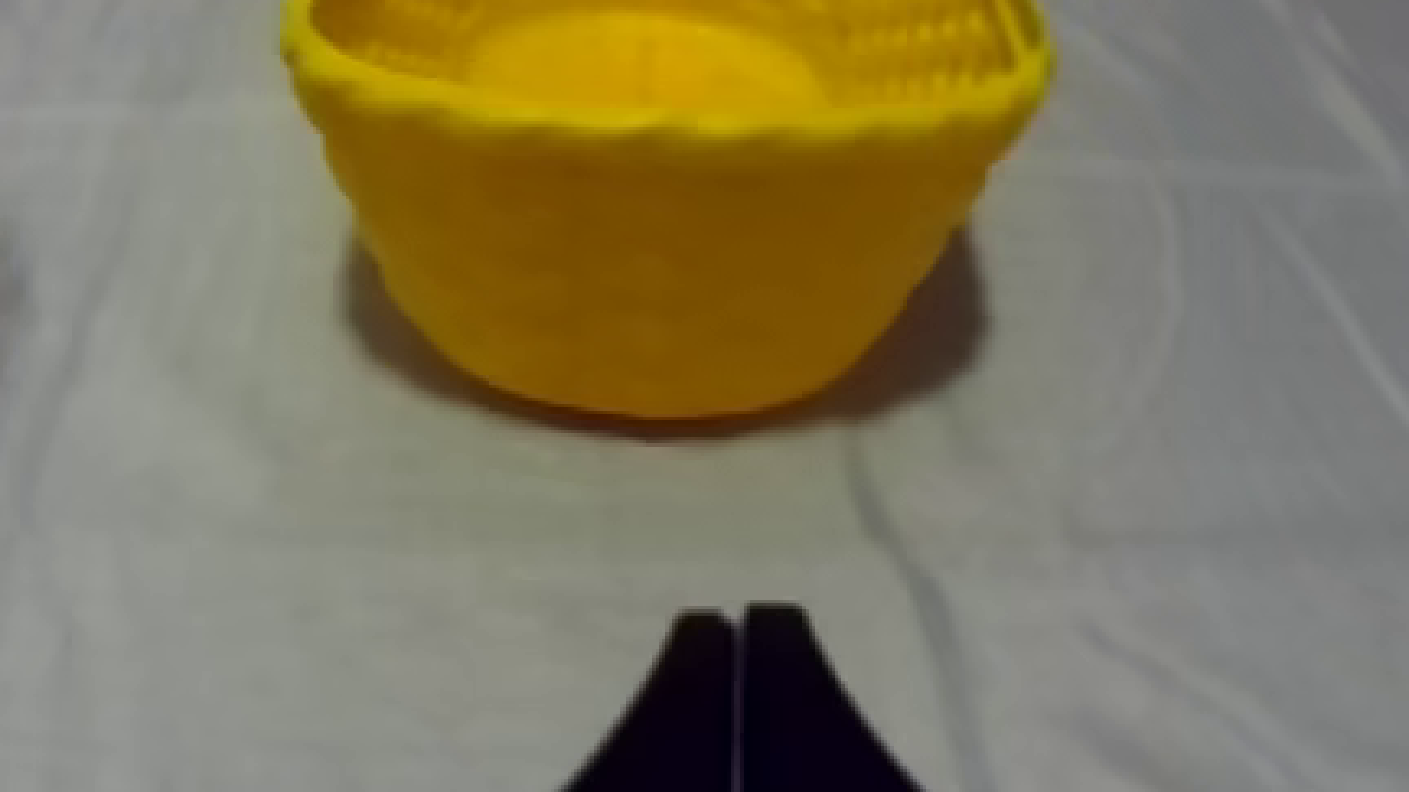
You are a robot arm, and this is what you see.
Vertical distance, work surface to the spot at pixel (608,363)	2.9 cm
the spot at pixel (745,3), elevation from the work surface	1.6 cm
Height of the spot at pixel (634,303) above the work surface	5.4 cm
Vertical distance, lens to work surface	26.2 cm
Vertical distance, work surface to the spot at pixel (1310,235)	0.0 cm
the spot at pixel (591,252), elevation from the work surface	7.1 cm
